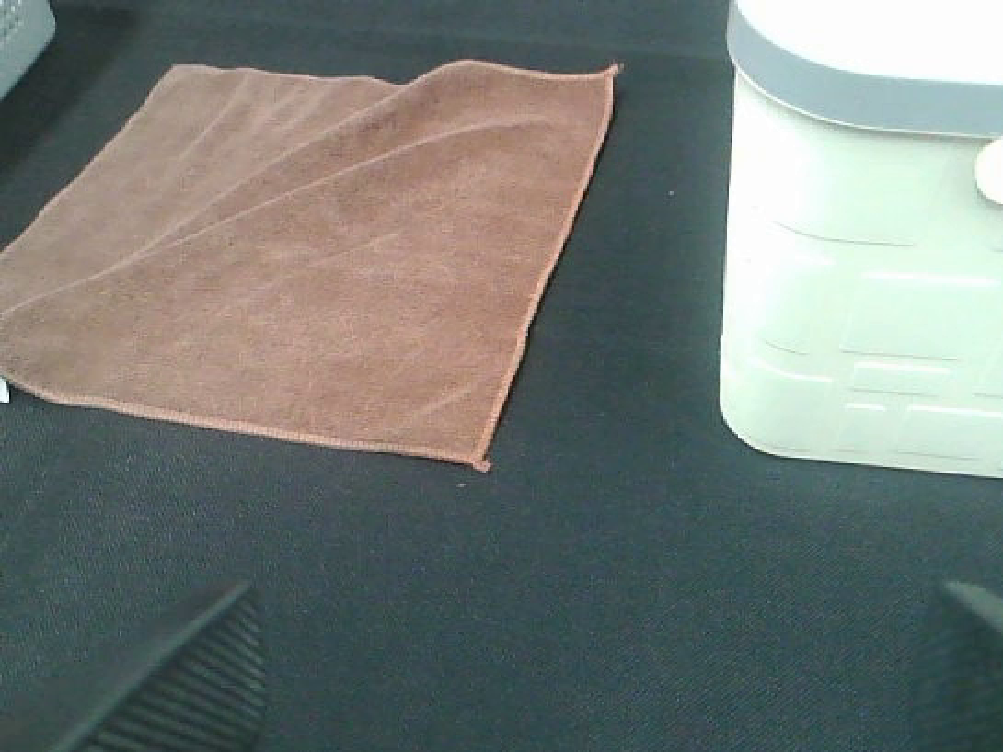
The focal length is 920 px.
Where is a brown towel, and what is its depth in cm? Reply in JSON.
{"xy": [300, 258], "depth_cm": 52.2}
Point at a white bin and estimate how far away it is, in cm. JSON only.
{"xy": [950, 276], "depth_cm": 34.6}
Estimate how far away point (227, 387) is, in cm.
46.2
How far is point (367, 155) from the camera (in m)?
0.58
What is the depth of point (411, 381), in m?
0.47
